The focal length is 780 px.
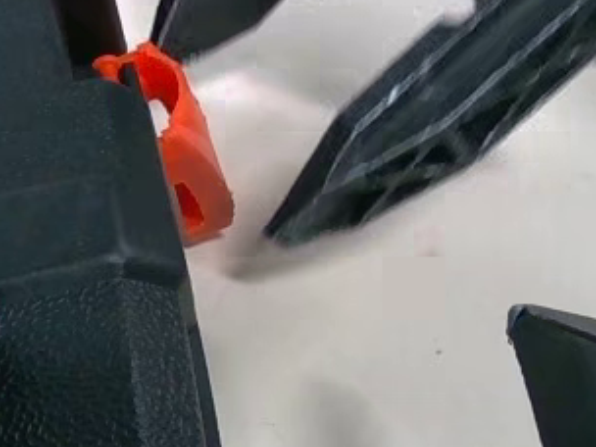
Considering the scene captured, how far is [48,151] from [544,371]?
0.07m

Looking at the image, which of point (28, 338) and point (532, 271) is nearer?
point (28, 338)

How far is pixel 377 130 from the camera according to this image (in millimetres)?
142

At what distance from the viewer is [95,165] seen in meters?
0.11

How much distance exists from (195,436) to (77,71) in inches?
2.66

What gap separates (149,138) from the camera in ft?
0.40

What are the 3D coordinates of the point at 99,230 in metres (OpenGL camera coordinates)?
(-0.027, -0.001, -0.103)

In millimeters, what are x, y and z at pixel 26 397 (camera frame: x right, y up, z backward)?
(-32, -20, -87)

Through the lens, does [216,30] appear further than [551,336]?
Yes

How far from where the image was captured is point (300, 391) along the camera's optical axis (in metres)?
0.15

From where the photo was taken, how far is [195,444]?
0.09m

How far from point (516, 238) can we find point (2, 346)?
0.405 feet

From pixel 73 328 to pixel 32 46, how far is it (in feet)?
0.18

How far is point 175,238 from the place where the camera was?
0.362 feet

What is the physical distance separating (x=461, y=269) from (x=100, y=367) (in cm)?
10.1

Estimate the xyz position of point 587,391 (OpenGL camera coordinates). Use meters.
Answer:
(0.032, -0.019, -0.089)

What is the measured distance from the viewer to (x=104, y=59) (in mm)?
135

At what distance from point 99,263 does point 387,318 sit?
0.263 ft

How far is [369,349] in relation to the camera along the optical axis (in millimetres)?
160

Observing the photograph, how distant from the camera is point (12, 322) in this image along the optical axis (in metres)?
0.09
